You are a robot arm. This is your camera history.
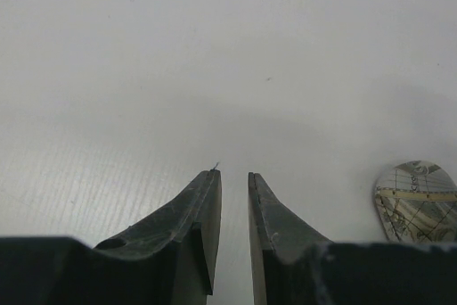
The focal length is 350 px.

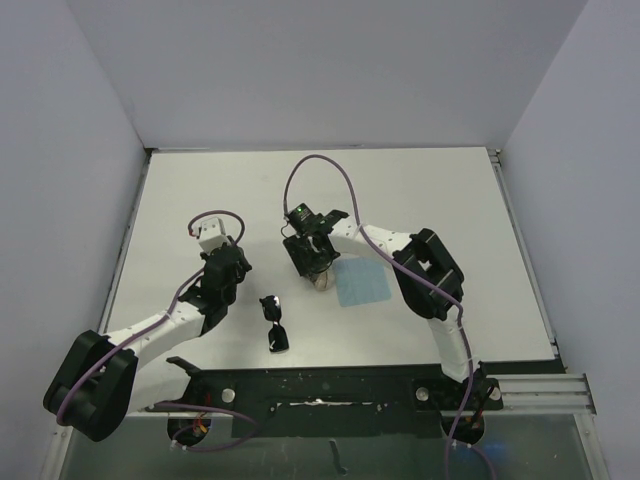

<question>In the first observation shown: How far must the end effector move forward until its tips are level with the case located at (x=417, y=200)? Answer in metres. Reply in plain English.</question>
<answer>0.039 m more.</answer>
